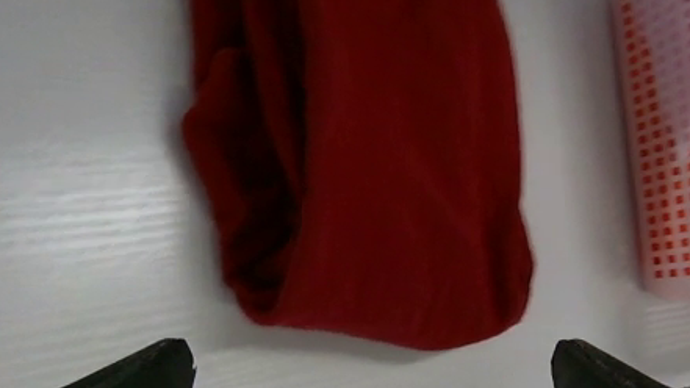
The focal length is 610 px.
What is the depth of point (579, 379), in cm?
13.1
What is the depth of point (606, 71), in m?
0.482
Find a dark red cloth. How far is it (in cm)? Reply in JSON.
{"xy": [352, 143], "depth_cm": 24.4}
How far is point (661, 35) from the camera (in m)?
0.440
